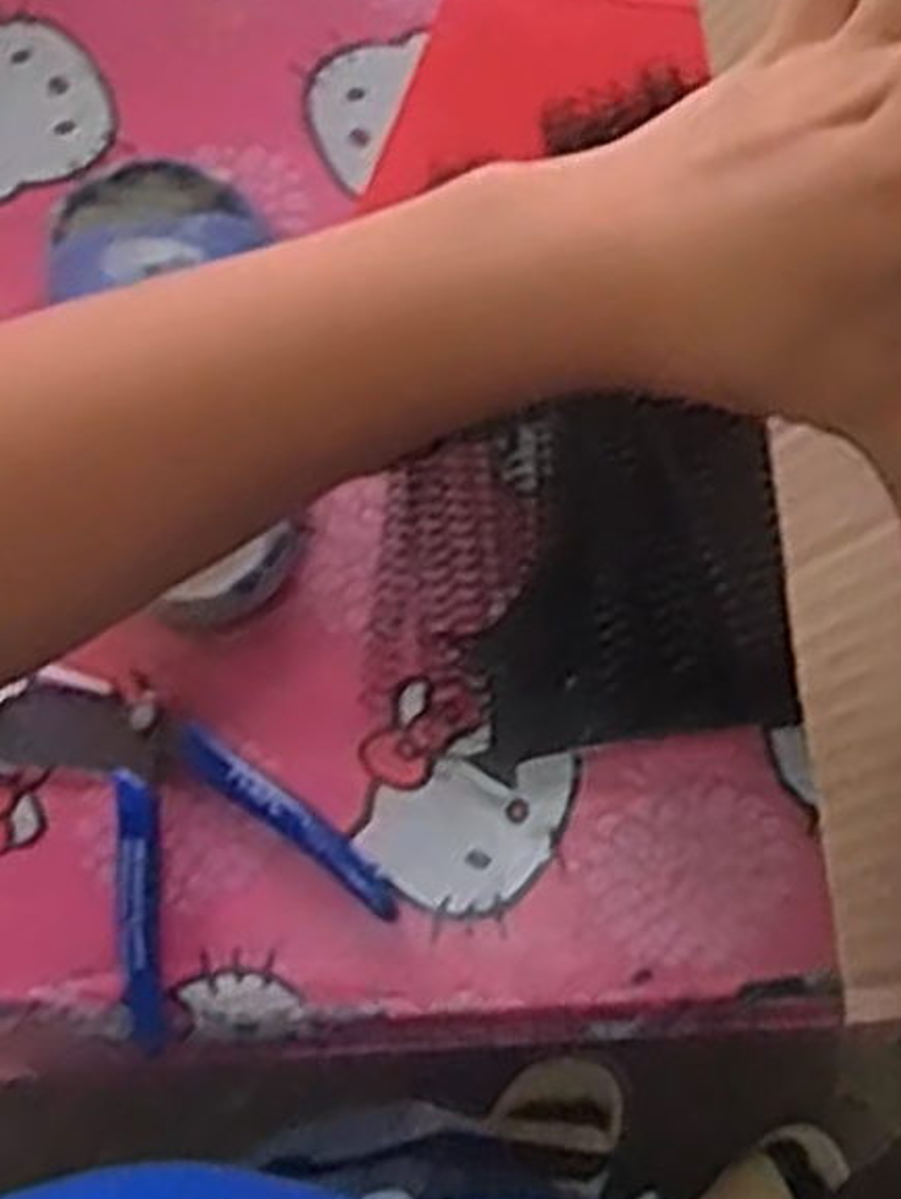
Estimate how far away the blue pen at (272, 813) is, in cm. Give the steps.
Opposite edges: (166, 727), (398, 903)
True size across the line of sight: about 9.8 cm
Size in the image = sqrt((398 - 166)^2 + (903 - 727)^2) = 291 px
Focal length: about 1610 px
Depth = focal length * true size / size in the image = 1610 * 9.8 / 291 = 54.2 cm
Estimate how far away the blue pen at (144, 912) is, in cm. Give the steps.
Opposite edges: (134, 776), (146, 1050)
True size across the line of sight: about 9.1 cm
Size in the image = sqrt((146 - 134)^2 + (1050 - 776)^2) = 274 px
Depth = focal length * true size / size in the image = 1610 * 9.1 / 274 = 53.5 cm
